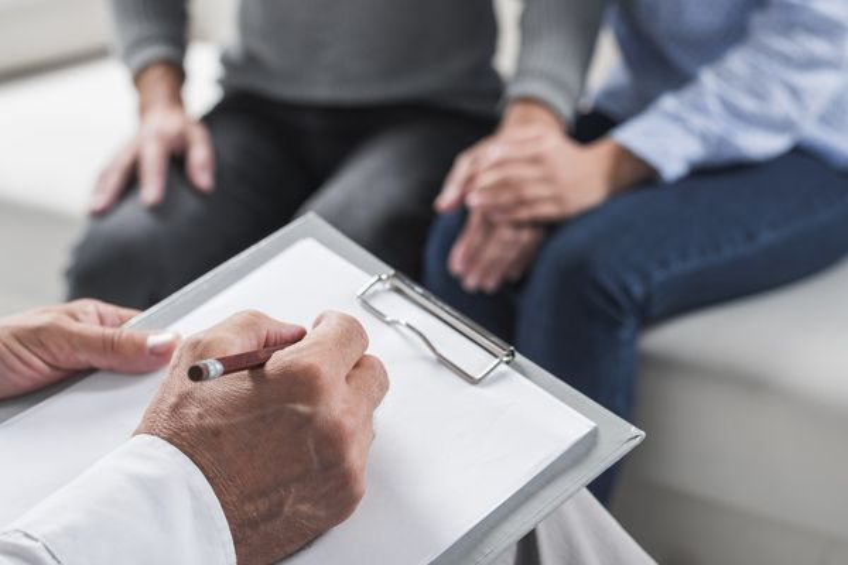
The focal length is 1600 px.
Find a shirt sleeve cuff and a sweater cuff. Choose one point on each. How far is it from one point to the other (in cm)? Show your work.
Shirt sleeve cuff: at (660, 143), depth ~ 168.3 cm
Sweater cuff: at (543, 95), depth ~ 180.0 cm
Difference in the image plane ~ 13.2 cm
Depth difference = 180.0 - 168.3 = 11.7 cm
Distance = sqrt(difference in the image plane**2 + depth difference**2) = sqrt(13.2**2 + 11.7**2) = 17.6 cm
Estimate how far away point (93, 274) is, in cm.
173.6
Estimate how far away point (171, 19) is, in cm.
197.2
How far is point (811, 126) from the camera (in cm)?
172.5
